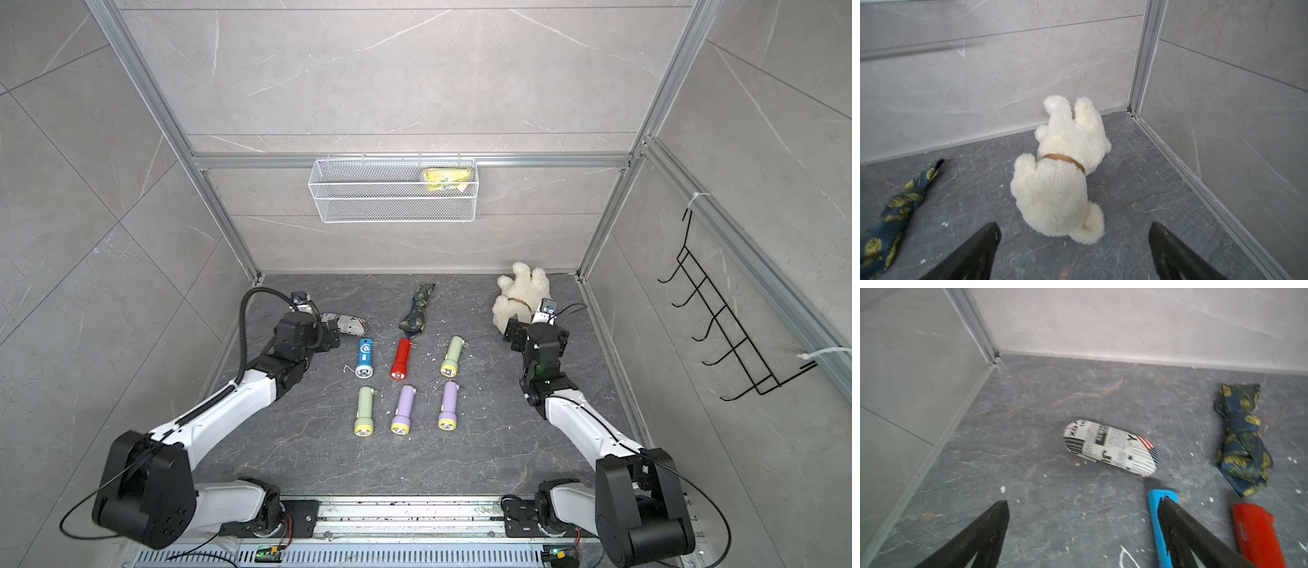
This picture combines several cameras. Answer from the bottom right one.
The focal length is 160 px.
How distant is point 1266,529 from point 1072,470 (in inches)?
10.19

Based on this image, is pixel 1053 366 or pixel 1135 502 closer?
pixel 1135 502

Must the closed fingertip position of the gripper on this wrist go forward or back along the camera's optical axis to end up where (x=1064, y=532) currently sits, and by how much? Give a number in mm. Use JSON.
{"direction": "forward", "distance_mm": 131}

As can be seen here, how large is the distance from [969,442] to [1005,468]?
0.100m

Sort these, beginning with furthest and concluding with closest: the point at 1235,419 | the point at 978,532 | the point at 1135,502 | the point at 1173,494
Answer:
the point at 1235,419 > the point at 1135,502 > the point at 1173,494 > the point at 978,532

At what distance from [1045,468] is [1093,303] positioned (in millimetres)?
343

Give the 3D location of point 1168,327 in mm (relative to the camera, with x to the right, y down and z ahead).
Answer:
(195, -202, 361)

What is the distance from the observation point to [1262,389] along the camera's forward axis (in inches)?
13.65

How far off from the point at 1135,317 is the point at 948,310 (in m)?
0.427

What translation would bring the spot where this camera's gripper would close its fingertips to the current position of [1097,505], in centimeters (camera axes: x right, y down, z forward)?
(2.1, 7.1, 14.7)

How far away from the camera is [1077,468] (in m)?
0.272

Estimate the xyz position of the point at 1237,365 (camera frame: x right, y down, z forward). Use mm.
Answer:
(384, -130, 389)

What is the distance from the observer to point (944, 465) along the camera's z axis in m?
0.287

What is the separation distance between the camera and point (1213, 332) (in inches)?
13.86

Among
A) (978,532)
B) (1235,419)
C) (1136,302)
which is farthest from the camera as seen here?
(1136,302)

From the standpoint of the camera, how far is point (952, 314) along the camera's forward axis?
367 millimetres

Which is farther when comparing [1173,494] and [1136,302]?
[1136,302]

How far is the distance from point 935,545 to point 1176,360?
0.589 m

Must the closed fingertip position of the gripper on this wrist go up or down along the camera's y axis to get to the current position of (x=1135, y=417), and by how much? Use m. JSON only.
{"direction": "up", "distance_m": 0.058}

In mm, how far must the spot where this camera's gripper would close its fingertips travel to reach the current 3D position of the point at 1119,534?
168

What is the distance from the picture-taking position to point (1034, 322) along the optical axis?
0.400 m

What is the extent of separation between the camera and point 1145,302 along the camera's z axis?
0.331m

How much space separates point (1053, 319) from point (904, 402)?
0.345 m

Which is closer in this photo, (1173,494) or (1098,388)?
(1173,494)

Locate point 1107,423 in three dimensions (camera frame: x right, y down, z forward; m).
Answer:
(0.049, 0.004, 0.316)

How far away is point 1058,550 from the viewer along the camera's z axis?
0.709 feet

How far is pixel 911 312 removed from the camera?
0.294 metres
